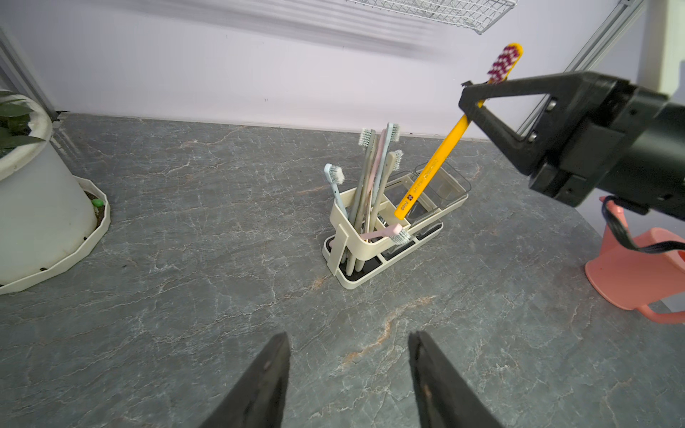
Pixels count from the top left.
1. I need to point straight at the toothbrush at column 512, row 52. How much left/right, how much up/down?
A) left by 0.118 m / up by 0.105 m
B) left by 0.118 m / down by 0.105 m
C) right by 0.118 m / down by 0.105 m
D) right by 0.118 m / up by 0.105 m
D) right by 0.118 m / up by 0.105 m
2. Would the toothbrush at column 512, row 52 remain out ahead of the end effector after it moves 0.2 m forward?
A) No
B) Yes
A) No
